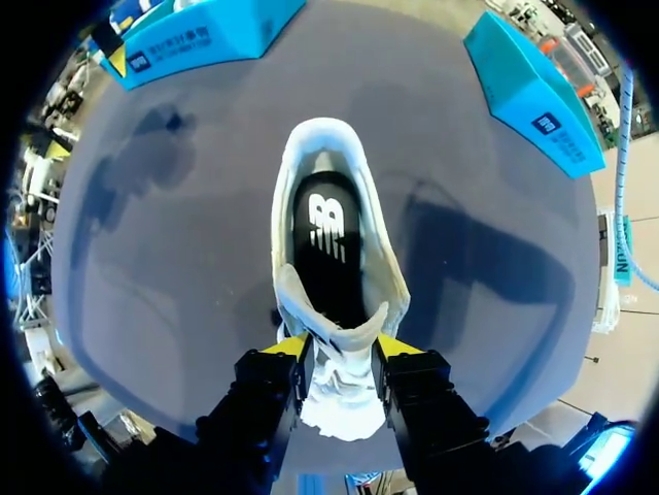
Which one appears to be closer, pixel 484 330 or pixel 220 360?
pixel 220 360

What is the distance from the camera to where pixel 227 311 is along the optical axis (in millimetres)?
206

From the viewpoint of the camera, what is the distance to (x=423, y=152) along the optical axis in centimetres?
24.2

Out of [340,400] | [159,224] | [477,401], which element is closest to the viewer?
[340,400]

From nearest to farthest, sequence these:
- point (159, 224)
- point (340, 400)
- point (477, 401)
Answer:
point (340, 400) < point (159, 224) < point (477, 401)

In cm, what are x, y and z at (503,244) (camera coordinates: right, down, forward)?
(23.2, -1.3, 25.4)

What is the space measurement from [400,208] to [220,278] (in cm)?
21.3

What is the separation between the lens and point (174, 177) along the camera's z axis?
0.201m

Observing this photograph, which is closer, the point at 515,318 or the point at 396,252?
the point at 396,252

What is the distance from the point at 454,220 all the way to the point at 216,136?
1.045ft

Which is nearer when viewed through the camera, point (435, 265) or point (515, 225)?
point (435, 265)

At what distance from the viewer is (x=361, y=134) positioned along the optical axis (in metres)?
0.233

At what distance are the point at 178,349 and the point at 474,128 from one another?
52.8 centimetres

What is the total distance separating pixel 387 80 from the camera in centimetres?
24.2

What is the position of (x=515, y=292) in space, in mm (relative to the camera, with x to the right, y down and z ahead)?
(267, 60, 256)

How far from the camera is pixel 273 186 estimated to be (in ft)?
0.714

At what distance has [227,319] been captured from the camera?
8.10 inches

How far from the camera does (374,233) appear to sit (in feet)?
0.440

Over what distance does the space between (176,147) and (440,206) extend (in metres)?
0.356

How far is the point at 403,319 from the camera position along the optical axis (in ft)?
0.757

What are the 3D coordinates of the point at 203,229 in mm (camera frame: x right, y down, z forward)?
(-158, -27, 206)

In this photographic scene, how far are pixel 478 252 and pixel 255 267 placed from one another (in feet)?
0.891
